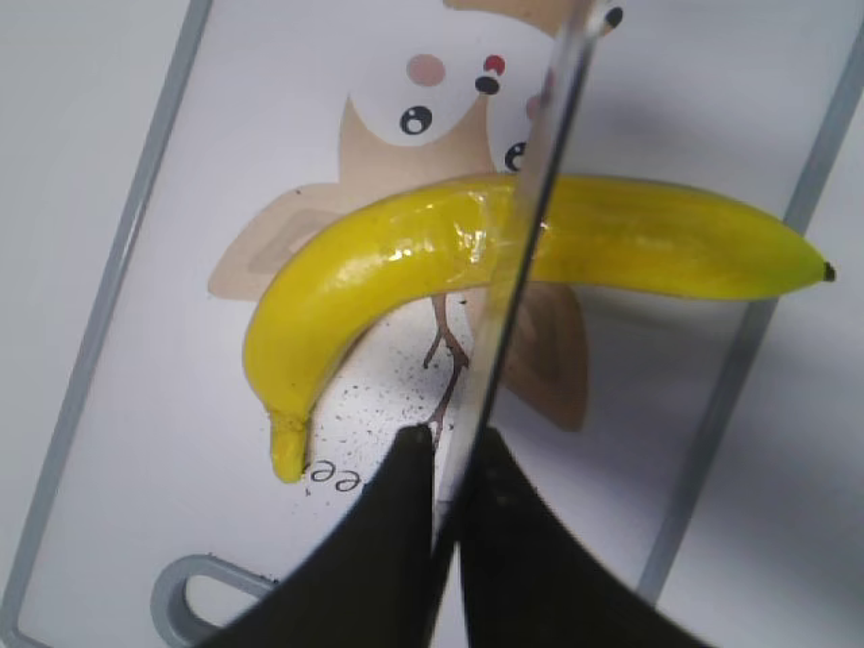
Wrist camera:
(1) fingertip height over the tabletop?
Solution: I'd estimate 12 cm.
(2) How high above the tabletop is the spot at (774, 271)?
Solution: Its height is 3 cm.
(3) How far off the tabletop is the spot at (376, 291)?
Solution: It's 4 cm up.
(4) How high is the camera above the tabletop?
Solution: The camera is at 23 cm.
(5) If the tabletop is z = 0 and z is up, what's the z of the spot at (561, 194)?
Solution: It's 4 cm up.
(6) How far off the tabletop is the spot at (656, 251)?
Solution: Its height is 4 cm.
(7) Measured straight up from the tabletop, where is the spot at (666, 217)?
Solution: Its height is 4 cm.
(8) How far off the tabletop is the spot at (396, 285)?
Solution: It's 4 cm up.
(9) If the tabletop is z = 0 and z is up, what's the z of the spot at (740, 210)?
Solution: It's 3 cm up.
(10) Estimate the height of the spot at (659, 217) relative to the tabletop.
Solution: It's 4 cm up.
